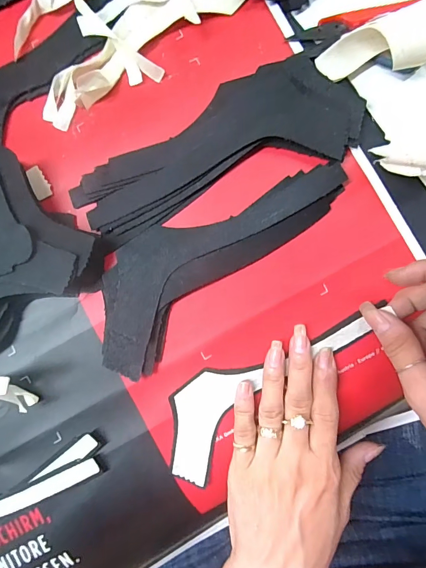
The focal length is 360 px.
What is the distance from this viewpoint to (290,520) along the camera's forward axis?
0.723 ft

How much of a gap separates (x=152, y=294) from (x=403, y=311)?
168 millimetres

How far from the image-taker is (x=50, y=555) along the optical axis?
0.844 feet

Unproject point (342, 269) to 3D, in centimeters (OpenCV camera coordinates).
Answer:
(9.2, -1.0, 25.3)

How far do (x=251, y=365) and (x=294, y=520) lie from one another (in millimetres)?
97

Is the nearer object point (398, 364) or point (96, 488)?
point (398, 364)

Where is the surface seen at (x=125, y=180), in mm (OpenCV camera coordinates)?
(-62, -73, 252)

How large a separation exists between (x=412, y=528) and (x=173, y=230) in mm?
386

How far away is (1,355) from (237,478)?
0.19 m

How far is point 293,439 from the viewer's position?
23.2 centimetres

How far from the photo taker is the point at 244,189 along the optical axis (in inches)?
10.08

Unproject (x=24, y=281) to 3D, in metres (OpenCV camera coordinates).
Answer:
(-0.124, -0.002, 0.236)

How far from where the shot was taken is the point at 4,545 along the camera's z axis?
25.8 centimetres

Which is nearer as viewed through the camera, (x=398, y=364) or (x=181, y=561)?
(x=398, y=364)

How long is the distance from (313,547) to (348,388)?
100 mm

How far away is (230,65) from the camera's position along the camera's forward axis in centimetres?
25.6

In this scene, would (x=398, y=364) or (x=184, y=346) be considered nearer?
(x=398, y=364)

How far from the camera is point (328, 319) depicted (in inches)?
9.98

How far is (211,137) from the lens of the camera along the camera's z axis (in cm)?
24.7

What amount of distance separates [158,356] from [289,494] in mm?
122

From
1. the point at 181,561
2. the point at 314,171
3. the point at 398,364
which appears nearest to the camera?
the point at 398,364

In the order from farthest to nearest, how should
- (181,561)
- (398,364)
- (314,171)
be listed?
(181,561) → (314,171) → (398,364)

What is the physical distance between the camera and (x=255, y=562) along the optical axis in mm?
221
